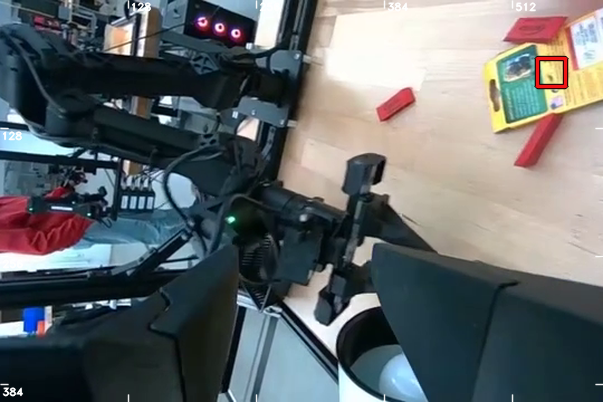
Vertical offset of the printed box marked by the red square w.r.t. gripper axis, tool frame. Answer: up by 5 centimeters
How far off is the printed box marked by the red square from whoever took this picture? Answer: 30 centimeters
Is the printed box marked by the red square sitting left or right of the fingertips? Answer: right
